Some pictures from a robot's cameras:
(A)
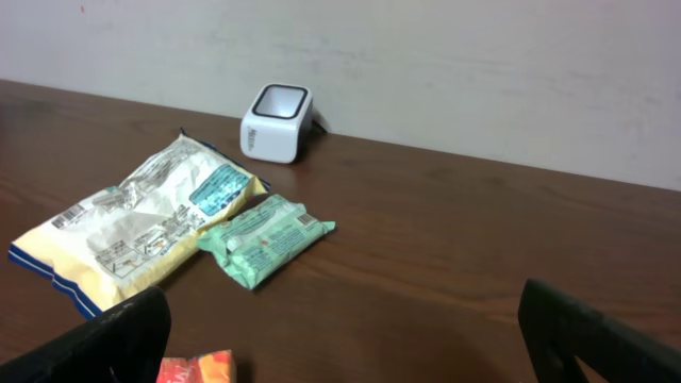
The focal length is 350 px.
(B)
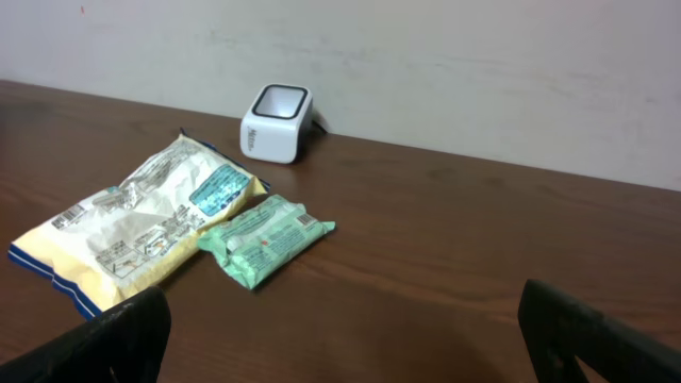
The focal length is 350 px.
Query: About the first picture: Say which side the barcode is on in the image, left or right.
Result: left
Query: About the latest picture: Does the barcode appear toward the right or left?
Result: left
